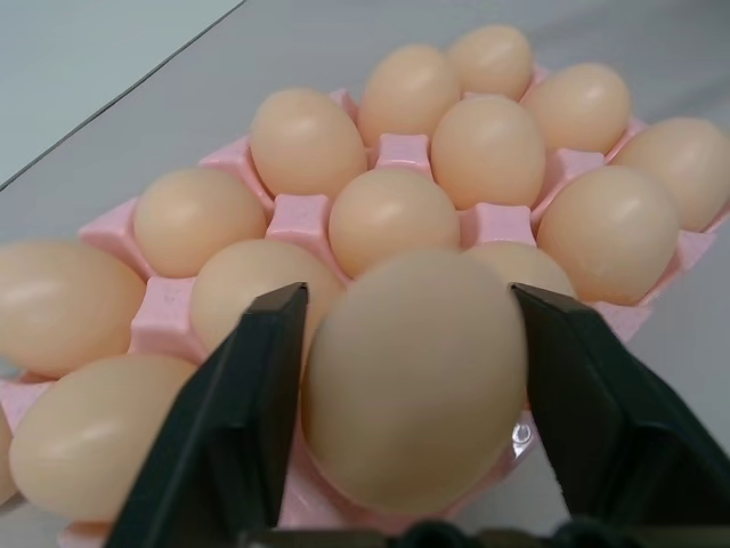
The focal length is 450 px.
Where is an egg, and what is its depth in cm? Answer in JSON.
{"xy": [416, 373], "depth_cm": 7.8}
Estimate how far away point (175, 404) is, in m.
0.065
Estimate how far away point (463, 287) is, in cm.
8.7
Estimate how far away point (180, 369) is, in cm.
10.9
